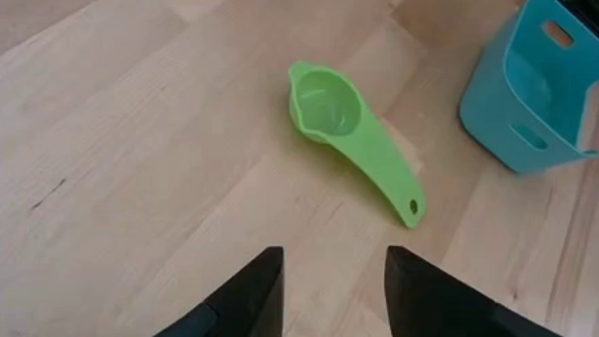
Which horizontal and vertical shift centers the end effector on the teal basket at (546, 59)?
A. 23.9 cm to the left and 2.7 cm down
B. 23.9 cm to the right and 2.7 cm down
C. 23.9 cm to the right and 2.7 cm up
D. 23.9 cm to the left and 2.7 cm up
C. 23.9 cm to the right and 2.7 cm up
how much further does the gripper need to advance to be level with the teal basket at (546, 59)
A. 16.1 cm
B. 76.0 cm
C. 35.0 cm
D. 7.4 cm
C. 35.0 cm
